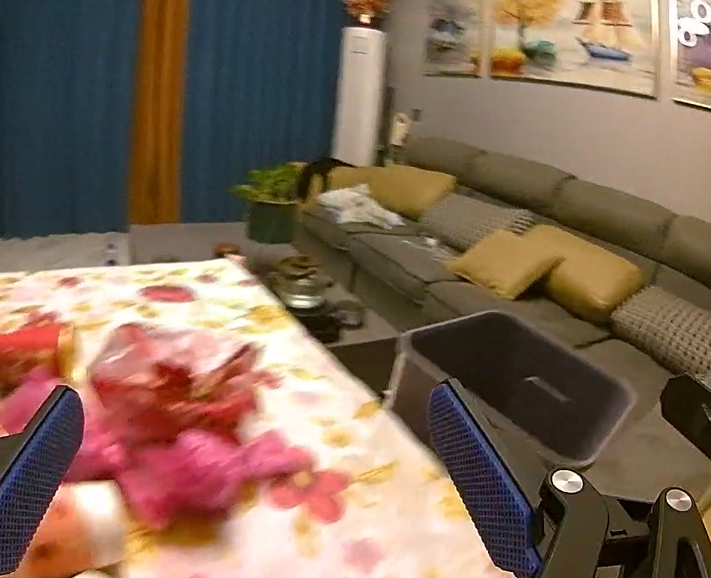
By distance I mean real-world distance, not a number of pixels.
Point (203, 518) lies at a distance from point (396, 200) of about 2.66 m.
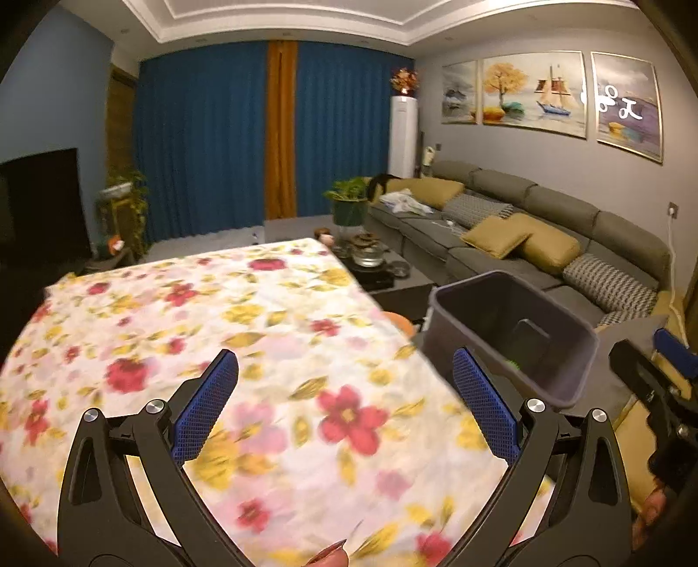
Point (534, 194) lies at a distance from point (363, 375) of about 2.11 m.
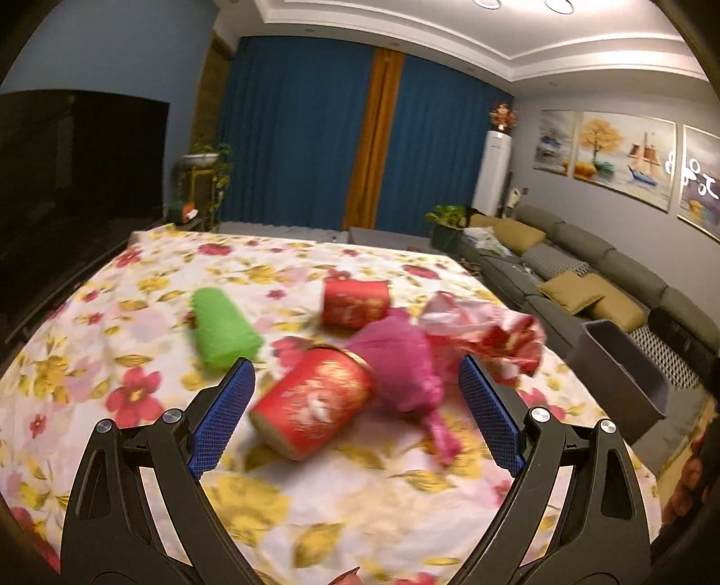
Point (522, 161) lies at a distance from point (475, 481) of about 3.67 m.
